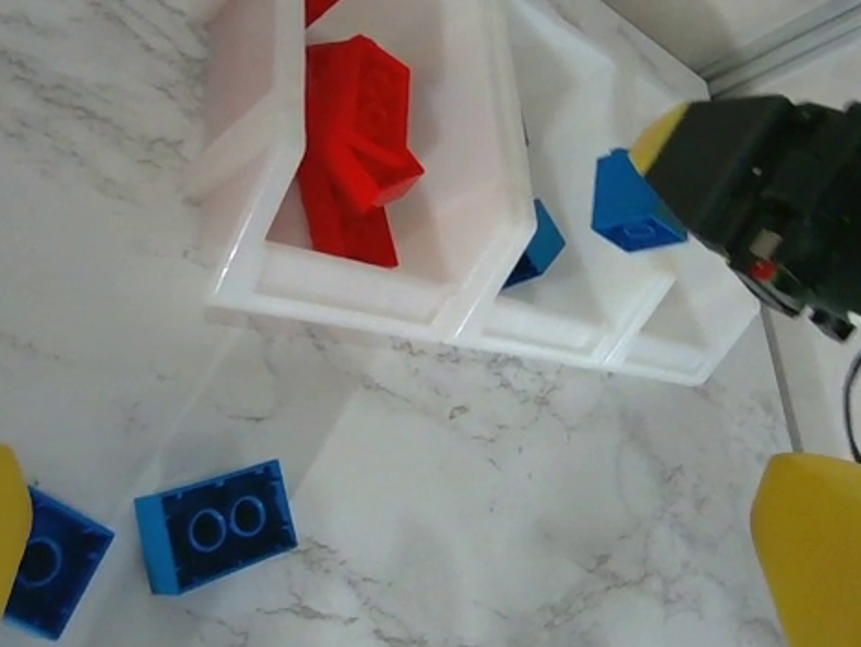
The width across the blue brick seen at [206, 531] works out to 3 centimeters.
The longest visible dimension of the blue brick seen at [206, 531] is 5 centimeters.
